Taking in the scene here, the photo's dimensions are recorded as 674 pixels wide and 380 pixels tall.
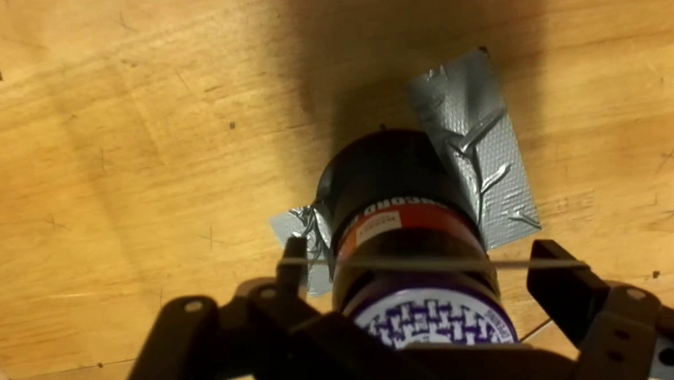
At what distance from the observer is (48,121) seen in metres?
0.269

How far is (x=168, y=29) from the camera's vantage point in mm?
240

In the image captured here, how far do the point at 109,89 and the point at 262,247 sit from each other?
140 mm

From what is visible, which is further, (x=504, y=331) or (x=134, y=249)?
(x=134, y=249)

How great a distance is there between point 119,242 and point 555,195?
0.991ft

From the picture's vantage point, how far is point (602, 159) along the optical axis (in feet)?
0.838

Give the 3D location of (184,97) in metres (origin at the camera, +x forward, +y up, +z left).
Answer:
(0.257, 0.056, 0.093)

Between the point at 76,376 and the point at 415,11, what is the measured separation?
0.397 metres

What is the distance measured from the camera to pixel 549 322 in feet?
1.006

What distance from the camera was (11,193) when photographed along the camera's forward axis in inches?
11.56

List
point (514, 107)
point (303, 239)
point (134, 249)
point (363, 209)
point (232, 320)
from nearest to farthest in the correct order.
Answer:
point (232, 320) → point (303, 239) → point (363, 209) → point (514, 107) → point (134, 249)

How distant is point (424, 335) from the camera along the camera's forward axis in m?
0.161

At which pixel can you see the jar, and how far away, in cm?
(416, 228), 18.5 cm

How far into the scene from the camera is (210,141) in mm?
267

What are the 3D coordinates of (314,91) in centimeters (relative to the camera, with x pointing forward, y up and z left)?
(24.9, 5.9, 1.3)

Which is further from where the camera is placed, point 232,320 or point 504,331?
point 504,331

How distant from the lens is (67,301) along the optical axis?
1.085ft

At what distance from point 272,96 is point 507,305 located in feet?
0.729

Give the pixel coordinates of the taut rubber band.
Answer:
(424,264)
